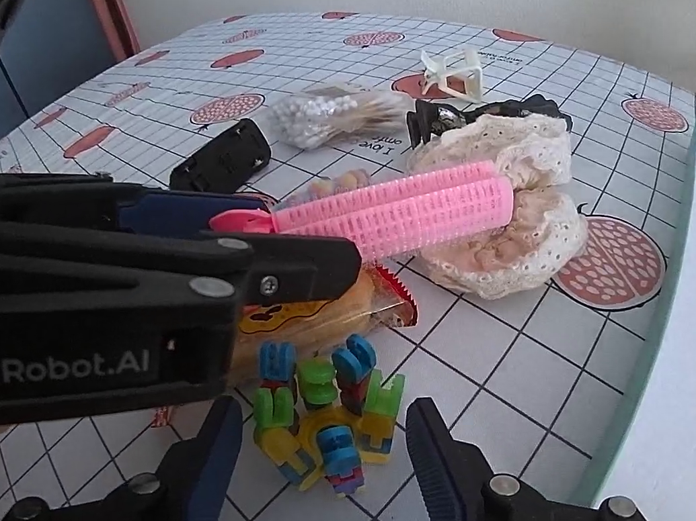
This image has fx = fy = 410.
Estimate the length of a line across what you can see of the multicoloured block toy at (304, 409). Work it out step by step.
True size ≈ 3.8 cm
Endpoints: (253, 404), (395, 419)
Apparent size = √((395 - 253)² + (419 - 404)²) = 143 px
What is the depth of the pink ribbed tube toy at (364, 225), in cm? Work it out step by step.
True size ≈ 2.5 cm
Endpoints: (357, 189), (371, 261)
Apparent size = √((371 - 357)² + (261 - 189)²) = 73 px
Distance from the camera = focal length · true size / apparent size = 410 · 2.5 / 73 = 14.0 cm
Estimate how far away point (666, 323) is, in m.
0.104
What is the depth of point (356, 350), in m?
0.109
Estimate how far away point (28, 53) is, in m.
1.014
